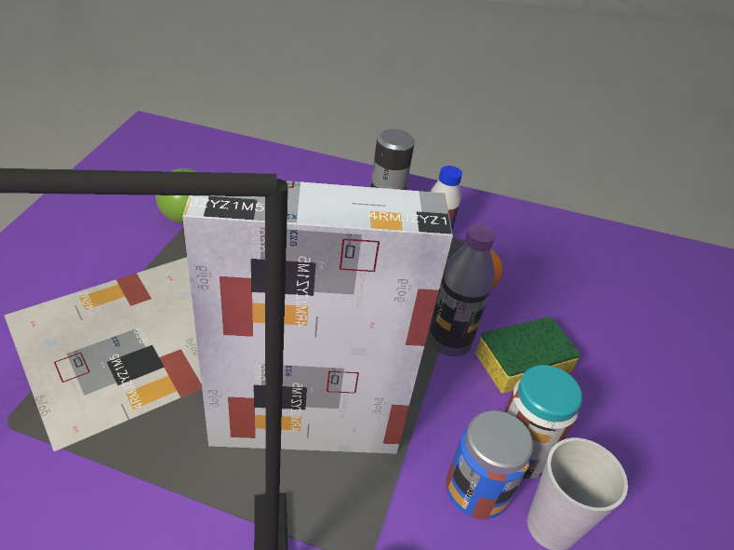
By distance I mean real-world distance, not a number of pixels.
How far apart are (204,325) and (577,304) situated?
544 millimetres

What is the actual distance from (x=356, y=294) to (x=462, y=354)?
1.015ft

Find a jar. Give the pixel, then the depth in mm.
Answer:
(544, 409), 583 mm

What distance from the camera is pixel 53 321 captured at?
0.743 m

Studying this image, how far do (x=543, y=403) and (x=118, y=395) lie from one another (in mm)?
441

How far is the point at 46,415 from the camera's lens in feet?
2.139

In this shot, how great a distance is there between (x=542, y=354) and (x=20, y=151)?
2059 millimetres

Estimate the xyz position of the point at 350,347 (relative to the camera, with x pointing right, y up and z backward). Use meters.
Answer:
(-0.014, -0.063, -0.545)

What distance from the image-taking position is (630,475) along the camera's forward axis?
67.7 cm

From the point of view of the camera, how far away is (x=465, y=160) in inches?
95.65

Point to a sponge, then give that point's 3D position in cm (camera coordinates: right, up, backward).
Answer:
[525, 351], at (18.5, -8.9, -74.0)

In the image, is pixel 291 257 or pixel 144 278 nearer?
pixel 291 257

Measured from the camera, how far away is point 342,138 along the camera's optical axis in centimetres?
245.3

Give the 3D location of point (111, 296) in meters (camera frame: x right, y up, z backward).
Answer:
(-0.317, -0.026, -0.782)

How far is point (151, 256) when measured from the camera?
844 mm

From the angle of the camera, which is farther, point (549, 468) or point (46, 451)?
point (46, 451)

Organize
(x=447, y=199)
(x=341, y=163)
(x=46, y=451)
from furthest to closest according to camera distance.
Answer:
(x=341, y=163) > (x=447, y=199) > (x=46, y=451)

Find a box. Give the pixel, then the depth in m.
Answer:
(333, 312), 0.515 m

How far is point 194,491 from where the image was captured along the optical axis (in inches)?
23.99

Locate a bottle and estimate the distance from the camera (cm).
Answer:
(463, 293), 69.9 cm

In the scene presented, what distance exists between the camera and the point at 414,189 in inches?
40.38
